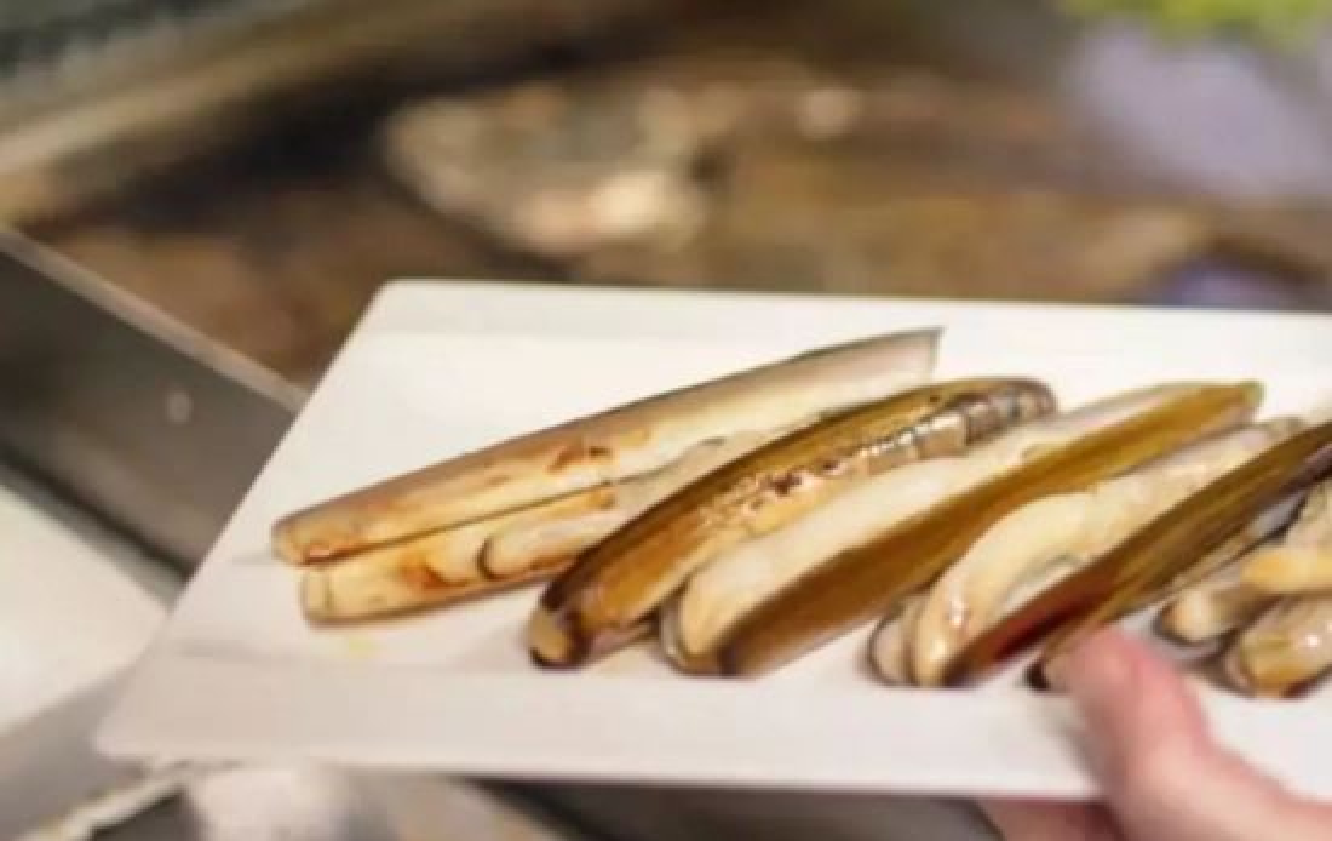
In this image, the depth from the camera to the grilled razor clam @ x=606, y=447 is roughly 50.7 cm.
